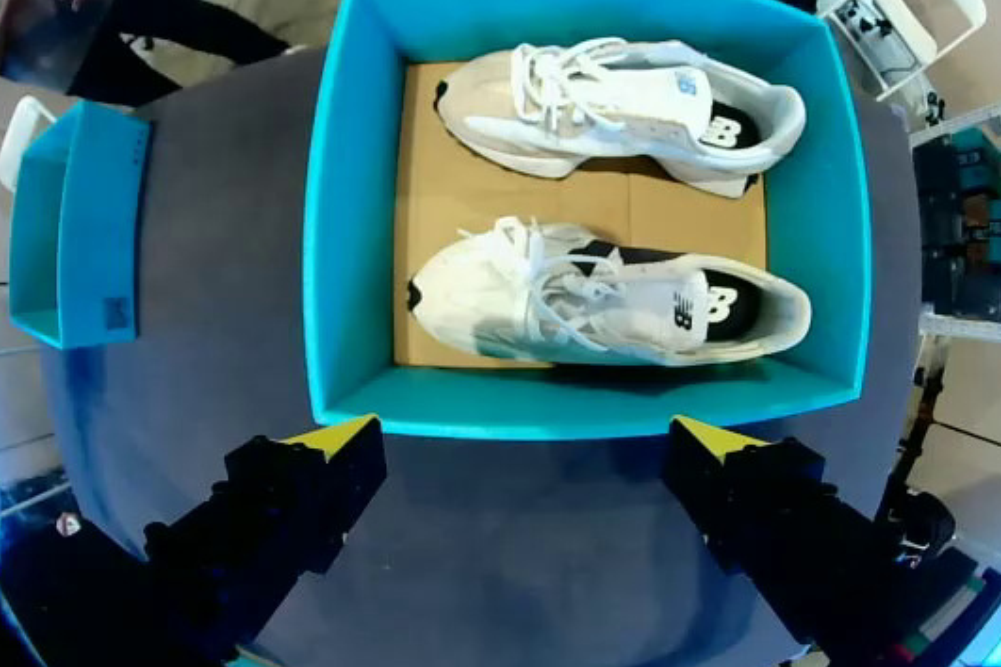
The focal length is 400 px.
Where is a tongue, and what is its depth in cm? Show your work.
Pixel: (660, 313)
Edges: (646, 282), (657, 347)
Size in pixels = √((657 − 646)² + (347 − 282)²) = 66 px
True size ≈ 4.2 cm
Distance = focal length × true size / size in pixels = 400 × 4.2 / 66 = 25.5 cm
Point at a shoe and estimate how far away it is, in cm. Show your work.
Pixel: (530, 294)
Edges: (601, 362), (615, 246)
Size in pixels = √((615 − 601)² + (362 − 246)²) = 117 px
True size ≈ 7.8 cm
Distance = focal length × true size / size in pixels = 400 × 7.8 / 117 = 26.7 cm
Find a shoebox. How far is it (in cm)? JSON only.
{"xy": [447, 12], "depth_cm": 25.4}
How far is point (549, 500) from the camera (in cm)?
34.5
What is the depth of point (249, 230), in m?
0.341
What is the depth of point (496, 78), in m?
0.266
